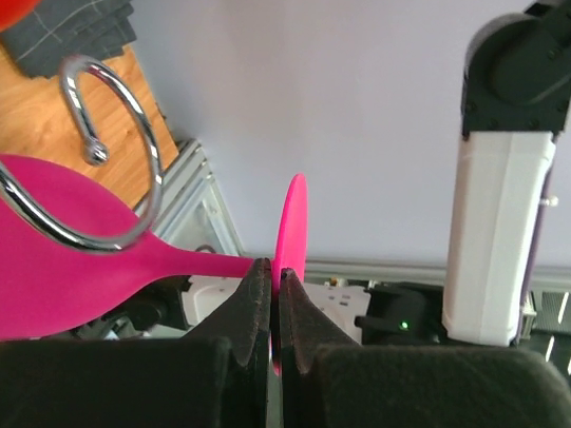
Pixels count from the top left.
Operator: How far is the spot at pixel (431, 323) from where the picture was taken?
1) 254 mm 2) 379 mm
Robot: 2
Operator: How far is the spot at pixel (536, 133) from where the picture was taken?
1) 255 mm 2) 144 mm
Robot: 1
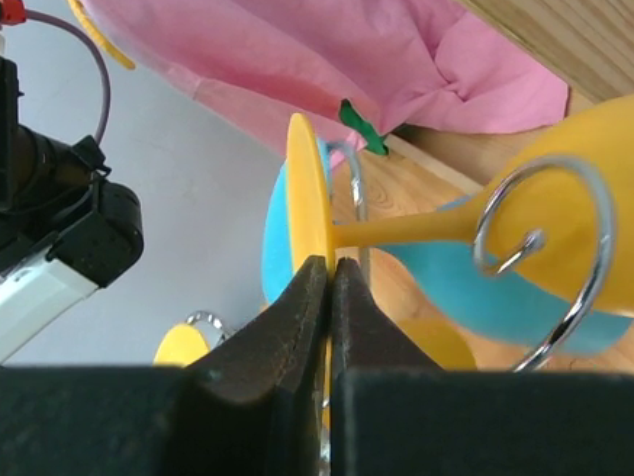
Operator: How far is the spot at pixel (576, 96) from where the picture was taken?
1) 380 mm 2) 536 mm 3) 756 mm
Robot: 2
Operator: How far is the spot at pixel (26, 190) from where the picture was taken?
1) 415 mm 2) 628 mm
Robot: 1
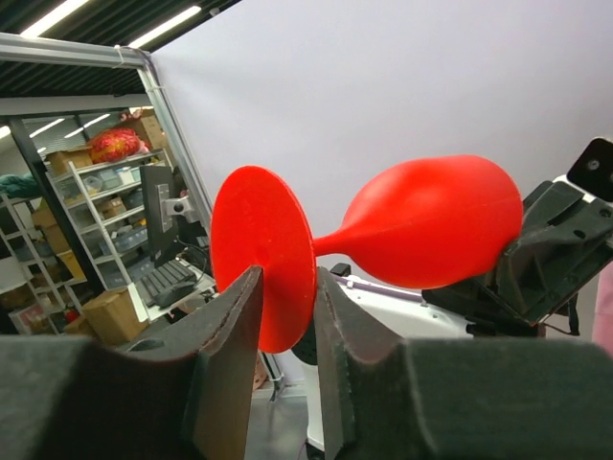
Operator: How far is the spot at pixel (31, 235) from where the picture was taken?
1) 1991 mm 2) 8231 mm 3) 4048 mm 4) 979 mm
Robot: 3
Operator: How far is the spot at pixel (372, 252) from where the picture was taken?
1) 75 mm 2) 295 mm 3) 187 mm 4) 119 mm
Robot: 3
